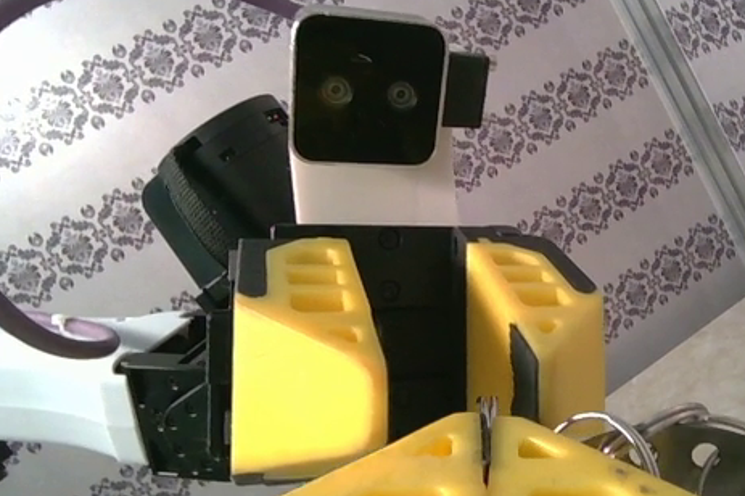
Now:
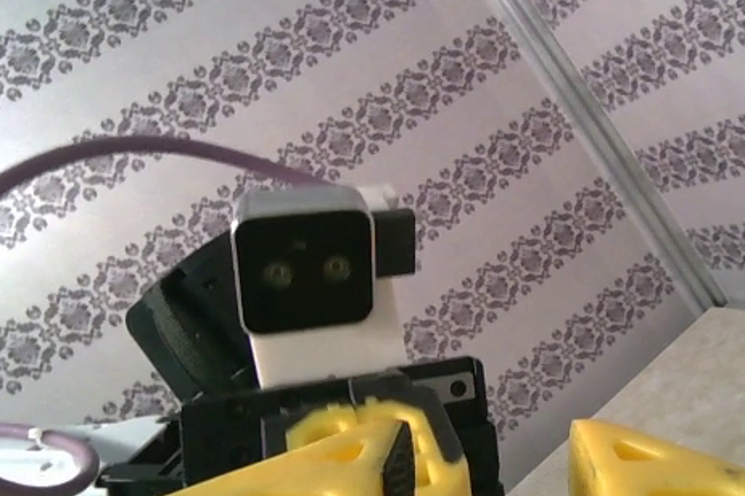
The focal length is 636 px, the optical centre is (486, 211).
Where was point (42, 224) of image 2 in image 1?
[100, 123]
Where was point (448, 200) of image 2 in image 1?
[510, 137]
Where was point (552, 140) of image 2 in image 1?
[625, 85]
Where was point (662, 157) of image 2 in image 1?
[743, 112]
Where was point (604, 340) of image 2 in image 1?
[656, 299]
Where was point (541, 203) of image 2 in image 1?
[607, 150]
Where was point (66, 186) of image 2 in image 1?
[125, 85]
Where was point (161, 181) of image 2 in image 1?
[218, 88]
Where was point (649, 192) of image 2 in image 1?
[722, 149]
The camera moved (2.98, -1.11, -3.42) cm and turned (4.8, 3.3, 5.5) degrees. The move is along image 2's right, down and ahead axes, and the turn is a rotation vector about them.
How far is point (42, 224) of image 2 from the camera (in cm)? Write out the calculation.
Match in image 1: (100, 123)
Lens distortion: small
Without the rotation = (100, 123) rotated by (-4.8, -3.3, -5.5) degrees = (46, 215)
Disparity in y = 215 - 224 = -9 px, too small to triangulate
Depth by eye ≈ 70.2 cm
